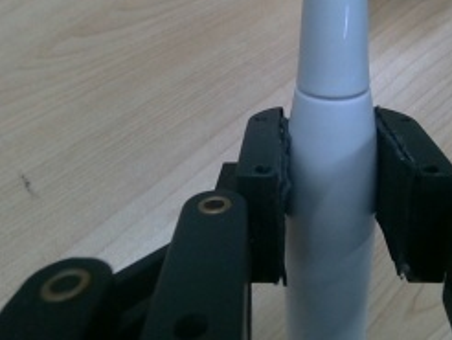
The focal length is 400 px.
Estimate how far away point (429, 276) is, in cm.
7.9
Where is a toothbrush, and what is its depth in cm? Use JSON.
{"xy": [331, 122], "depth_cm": 8.8}
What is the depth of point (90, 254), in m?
0.191
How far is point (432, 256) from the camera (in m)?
0.078
